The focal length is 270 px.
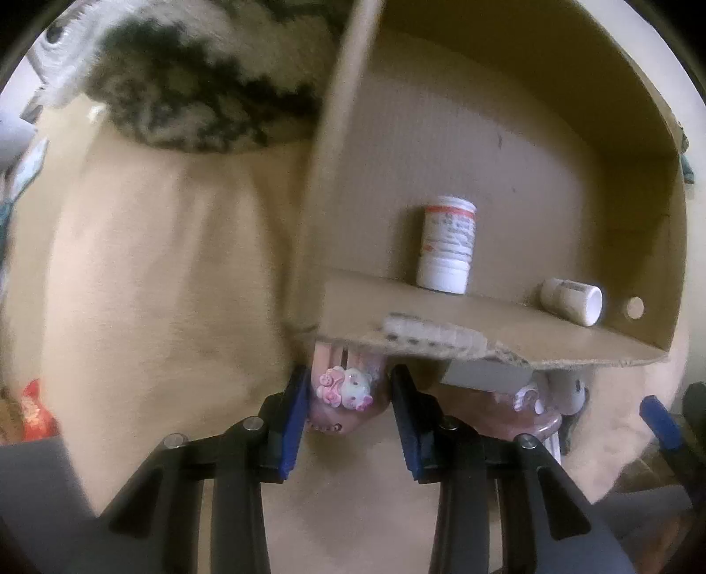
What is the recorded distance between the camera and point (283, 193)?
0.13 metres

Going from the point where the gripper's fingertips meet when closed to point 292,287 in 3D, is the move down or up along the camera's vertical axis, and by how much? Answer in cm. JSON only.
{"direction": "up", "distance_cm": 4.1}

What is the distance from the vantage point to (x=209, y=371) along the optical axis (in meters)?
0.12

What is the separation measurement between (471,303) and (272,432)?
0.306 ft

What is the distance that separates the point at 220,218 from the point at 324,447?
0.13 metres

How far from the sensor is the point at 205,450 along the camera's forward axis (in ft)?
0.21

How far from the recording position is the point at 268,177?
13.3 centimetres

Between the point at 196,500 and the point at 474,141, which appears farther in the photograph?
the point at 474,141

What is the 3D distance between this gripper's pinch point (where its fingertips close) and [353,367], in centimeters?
2.4

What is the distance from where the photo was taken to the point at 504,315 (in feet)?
0.32

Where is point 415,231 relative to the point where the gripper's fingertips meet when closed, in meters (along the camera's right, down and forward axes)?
(0.036, -0.073, 0.014)

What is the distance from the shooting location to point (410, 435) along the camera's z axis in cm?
7.8

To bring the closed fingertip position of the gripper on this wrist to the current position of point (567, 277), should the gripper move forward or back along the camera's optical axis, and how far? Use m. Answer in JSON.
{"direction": "forward", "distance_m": 0.042}

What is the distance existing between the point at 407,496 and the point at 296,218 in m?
0.17

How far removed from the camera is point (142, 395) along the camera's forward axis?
10.7cm

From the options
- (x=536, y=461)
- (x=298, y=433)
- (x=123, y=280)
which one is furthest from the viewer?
(x=123, y=280)

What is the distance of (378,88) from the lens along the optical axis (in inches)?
4.91

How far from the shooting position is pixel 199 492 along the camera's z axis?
5.9 cm

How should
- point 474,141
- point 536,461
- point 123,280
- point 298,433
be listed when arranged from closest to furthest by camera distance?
point 536,461
point 298,433
point 123,280
point 474,141

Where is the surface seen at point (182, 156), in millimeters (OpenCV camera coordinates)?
(-103, -88, 126)

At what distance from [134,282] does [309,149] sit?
4.89 inches

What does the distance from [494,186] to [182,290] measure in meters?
0.19

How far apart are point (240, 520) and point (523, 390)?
14.7cm

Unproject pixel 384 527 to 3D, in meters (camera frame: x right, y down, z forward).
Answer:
(0.021, 0.137, 0.121)

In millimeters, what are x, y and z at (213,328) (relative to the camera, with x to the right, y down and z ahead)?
(-66, 14, 119)

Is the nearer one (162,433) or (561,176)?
(162,433)

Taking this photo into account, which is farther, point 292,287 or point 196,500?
point 292,287
